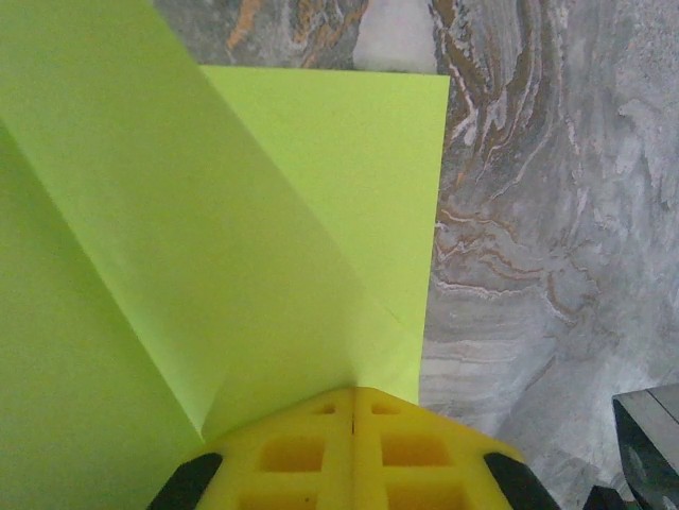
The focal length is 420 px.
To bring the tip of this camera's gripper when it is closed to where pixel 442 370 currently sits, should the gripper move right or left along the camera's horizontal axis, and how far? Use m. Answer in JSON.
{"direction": "right", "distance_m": 0.026}

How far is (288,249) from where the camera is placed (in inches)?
2.68

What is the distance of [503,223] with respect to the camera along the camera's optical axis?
0.374 feet

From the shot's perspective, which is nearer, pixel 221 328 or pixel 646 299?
pixel 221 328

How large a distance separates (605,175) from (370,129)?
0.121 m

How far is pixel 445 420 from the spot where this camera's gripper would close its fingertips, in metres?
0.026

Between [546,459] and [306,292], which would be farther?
[546,459]

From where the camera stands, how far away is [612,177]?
0.157m

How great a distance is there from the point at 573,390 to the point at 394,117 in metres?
0.197

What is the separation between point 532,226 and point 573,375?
0.382 feet

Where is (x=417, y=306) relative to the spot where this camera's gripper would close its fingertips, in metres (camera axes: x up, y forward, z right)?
(0.023, 0.005, 0.016)

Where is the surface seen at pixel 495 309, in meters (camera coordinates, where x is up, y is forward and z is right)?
(-0.016, 0.127, 0.046)

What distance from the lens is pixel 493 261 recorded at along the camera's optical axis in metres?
0.117

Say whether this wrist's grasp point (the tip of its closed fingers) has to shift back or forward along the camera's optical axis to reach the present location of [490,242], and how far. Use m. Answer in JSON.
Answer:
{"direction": "forward", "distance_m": 0.020}

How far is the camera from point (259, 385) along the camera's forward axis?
2.88 inches

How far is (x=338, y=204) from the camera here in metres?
0.072

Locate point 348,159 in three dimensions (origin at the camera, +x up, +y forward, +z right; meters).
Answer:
(0.016, 0.071, 0.001)

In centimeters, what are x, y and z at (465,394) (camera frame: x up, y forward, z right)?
(-4.4, 13.1, 3.8)

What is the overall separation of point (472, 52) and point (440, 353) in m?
0.074

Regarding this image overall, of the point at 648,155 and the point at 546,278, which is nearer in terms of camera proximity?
the point at 546,278

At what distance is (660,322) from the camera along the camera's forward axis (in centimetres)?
30.6

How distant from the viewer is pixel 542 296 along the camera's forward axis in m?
0.147

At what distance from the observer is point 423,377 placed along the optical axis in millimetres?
112

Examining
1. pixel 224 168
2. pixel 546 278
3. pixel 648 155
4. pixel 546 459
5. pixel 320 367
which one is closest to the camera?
pixel 224 168

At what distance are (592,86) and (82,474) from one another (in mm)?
153

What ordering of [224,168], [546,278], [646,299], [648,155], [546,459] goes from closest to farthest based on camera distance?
[224,168] → [546,278] → [648,155] → [546,459] → [646,299]

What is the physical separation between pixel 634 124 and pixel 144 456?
0.609 ft
